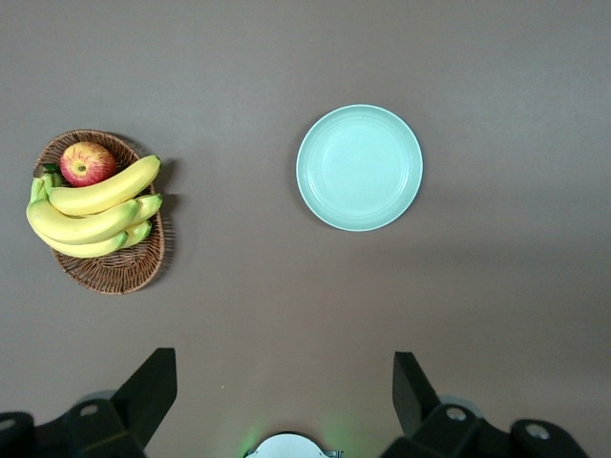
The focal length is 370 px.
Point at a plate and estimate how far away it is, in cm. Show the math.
Location: (359, 157)
Endpoints: (296, 167), (422, 167)
Size in pixels = 422 - 296 = 126 px
True size ≈ 20.0 cm
Distance = focal length * true size / size in pixels = 370 * 20.0 / 126 = 58.7 cm
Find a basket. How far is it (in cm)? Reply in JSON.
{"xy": [119, 272], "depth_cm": 65.7}
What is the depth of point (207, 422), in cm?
73.2
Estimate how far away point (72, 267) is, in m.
0.642
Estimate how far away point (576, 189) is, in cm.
60.4
